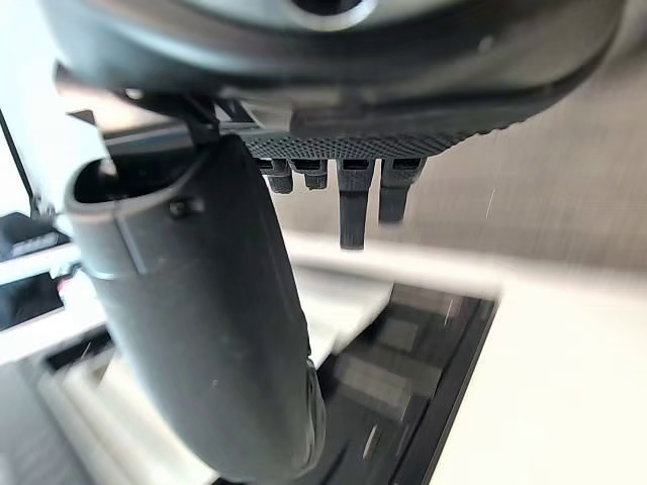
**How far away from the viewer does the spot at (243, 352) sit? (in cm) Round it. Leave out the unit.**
6

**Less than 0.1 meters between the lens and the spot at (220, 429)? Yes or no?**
yes

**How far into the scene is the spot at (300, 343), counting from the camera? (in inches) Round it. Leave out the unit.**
3

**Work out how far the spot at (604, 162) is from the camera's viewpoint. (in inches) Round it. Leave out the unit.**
20

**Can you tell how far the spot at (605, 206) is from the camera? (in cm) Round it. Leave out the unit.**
52

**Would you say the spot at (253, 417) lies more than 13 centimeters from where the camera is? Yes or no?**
no

